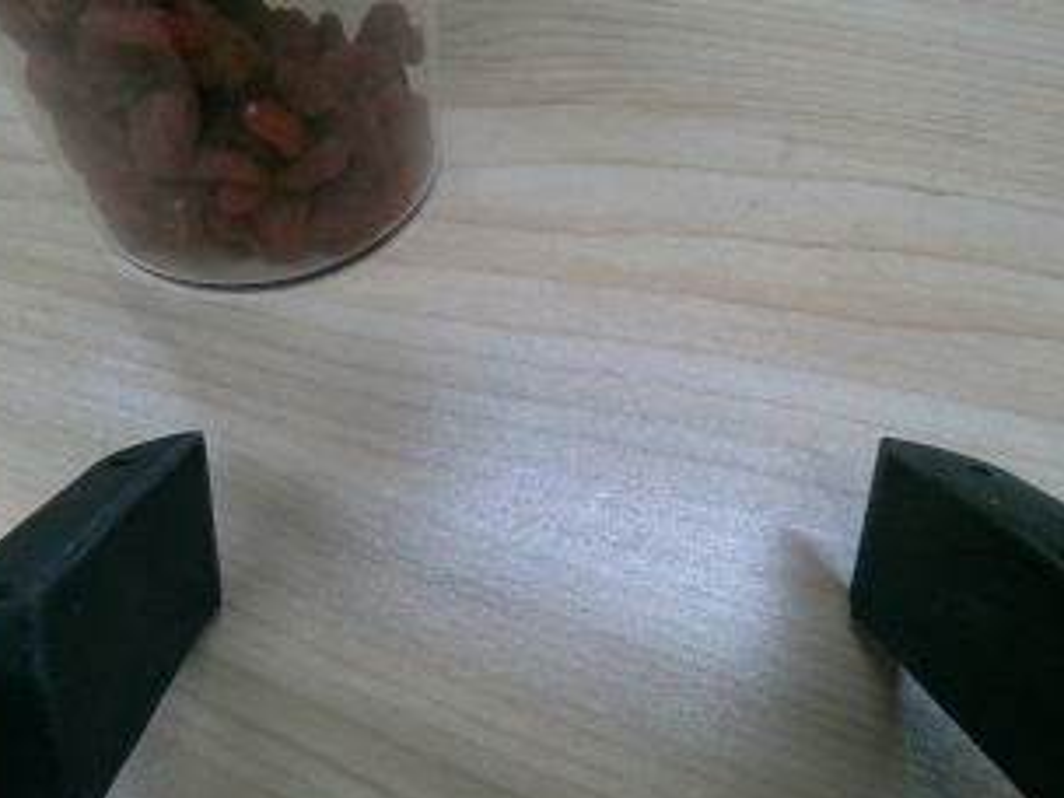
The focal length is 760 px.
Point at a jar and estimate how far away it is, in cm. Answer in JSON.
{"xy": [236, 120], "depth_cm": 9.9}
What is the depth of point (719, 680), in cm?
9.4
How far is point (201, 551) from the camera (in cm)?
8.2
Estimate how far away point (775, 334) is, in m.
0.120
